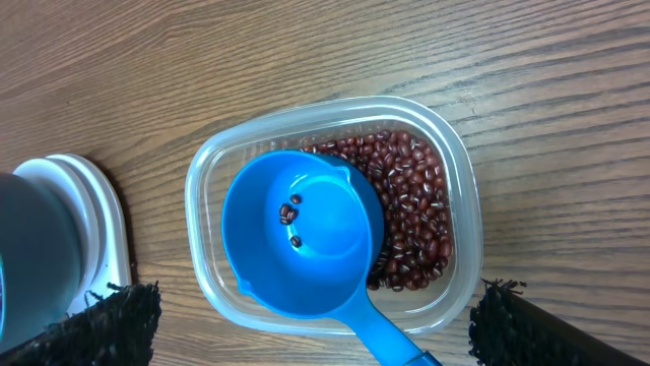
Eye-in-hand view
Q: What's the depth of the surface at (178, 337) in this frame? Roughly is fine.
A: 12 inches.
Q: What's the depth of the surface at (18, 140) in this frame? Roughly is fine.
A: 15 inches.
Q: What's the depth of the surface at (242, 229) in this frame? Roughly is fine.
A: 8 inches.
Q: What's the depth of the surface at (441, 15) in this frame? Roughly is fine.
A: 8 inches.
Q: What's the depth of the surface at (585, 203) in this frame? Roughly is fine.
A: 7 inches.
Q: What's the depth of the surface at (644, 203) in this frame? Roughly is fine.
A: 7 inches.
